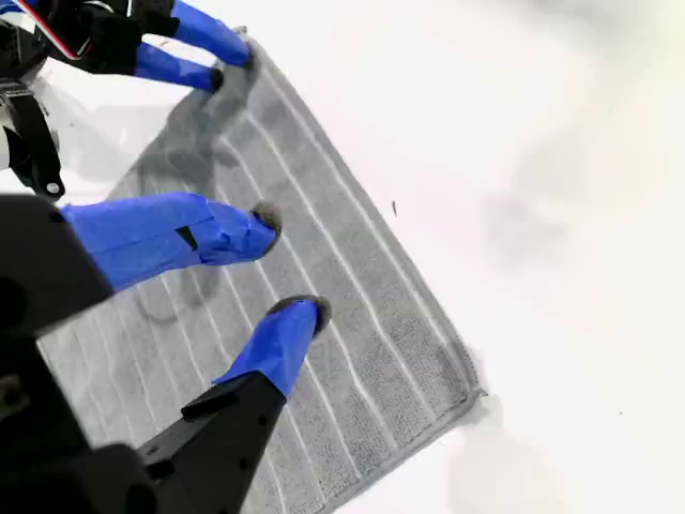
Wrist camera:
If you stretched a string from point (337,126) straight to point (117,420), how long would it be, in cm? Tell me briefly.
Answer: The distance is about 26.0 cm.
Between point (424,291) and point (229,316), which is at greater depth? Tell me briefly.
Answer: Looks like point (229,316).
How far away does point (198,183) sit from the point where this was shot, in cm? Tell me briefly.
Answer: About 33.8 cm.
